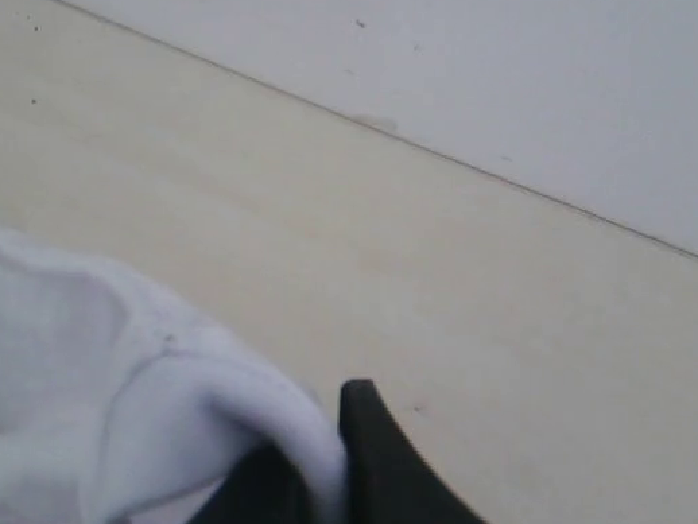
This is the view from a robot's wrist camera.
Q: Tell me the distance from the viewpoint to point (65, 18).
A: about 30.4 centimeters
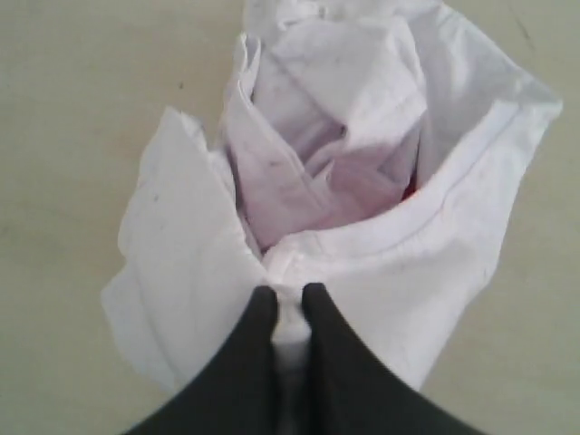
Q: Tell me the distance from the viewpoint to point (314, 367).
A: about 7.9 centimeters
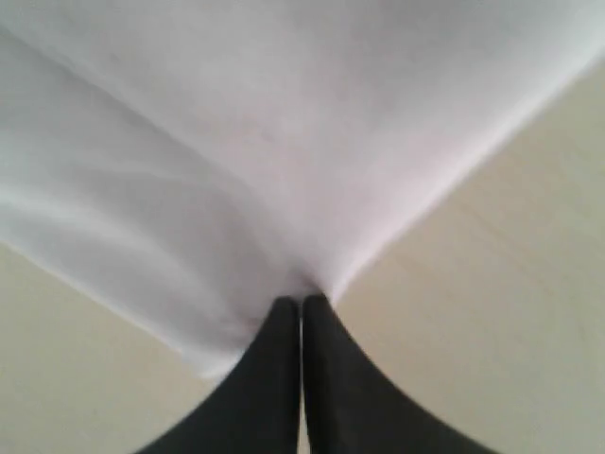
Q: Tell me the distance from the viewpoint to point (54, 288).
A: about 15.2 centimeters
